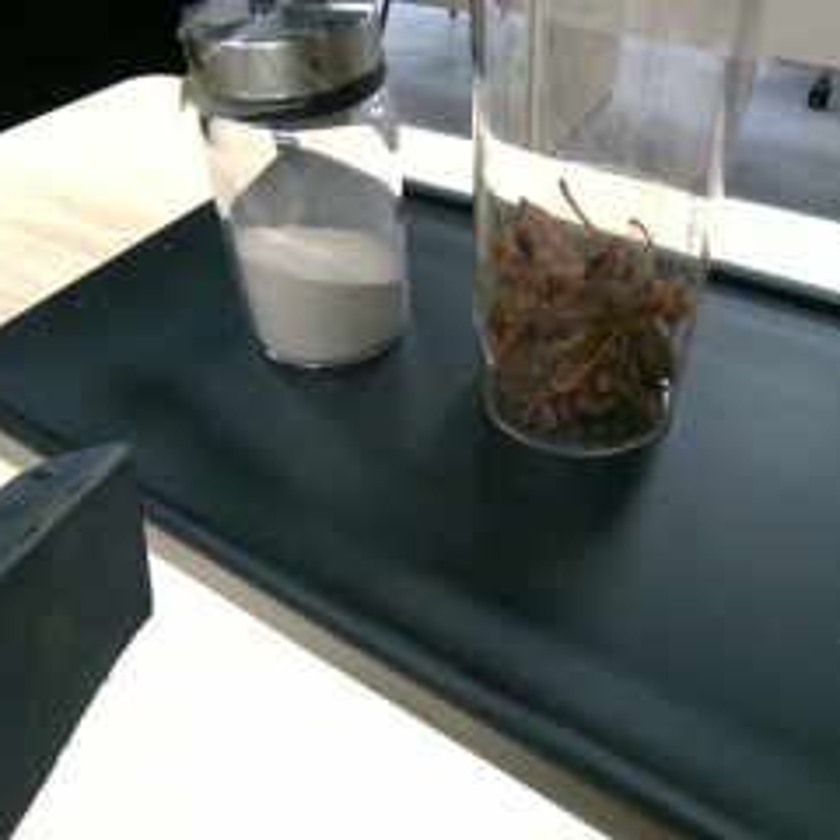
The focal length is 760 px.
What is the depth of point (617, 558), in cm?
20.5
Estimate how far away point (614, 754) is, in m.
0.163
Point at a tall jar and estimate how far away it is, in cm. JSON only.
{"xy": [614, 78], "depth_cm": 15.4}
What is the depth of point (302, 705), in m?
0.186
